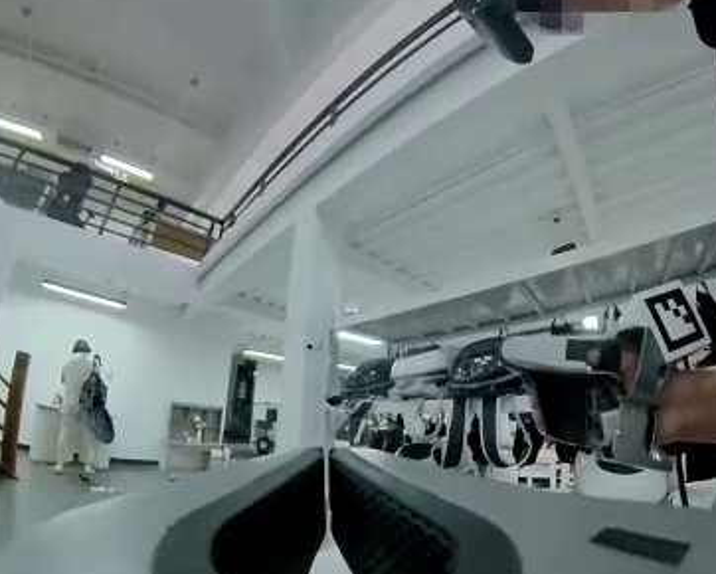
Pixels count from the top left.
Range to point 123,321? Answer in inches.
Approximately 146.1 inches.
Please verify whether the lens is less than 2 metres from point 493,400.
Yes.
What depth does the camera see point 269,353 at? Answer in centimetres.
Approximately 539.6 centimetres.
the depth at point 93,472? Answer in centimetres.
Approximately 247.1 centimetres.
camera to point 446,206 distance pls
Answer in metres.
Approximately 2.234 metres.
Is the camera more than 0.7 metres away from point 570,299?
Yes.
